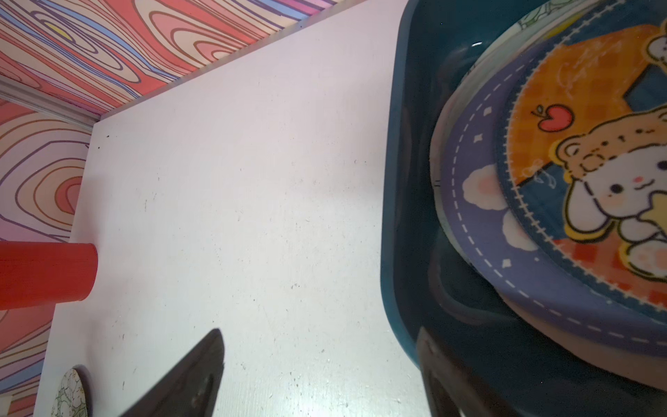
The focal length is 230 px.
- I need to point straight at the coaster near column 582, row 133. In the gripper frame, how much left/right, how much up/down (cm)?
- 14.7 cm right and 6.4 cm up
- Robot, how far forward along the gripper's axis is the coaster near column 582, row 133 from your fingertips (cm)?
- approx. 7.5 cm
